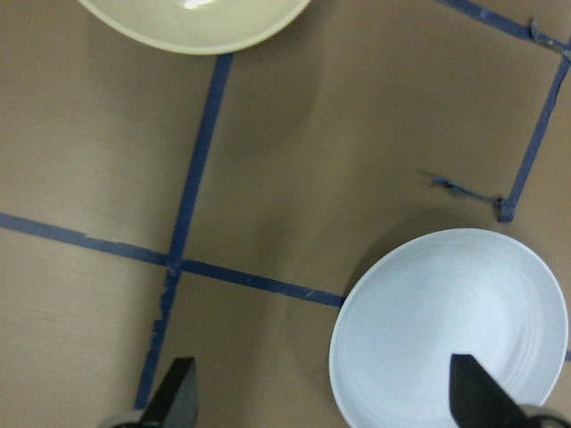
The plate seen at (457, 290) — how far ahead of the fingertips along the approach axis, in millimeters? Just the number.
179
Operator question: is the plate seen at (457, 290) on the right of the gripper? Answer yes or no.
Yes.
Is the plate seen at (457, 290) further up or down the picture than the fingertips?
Up.
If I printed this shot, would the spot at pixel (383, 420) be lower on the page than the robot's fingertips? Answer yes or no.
Yes.
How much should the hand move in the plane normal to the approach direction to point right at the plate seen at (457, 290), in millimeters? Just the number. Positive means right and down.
[125, 24]
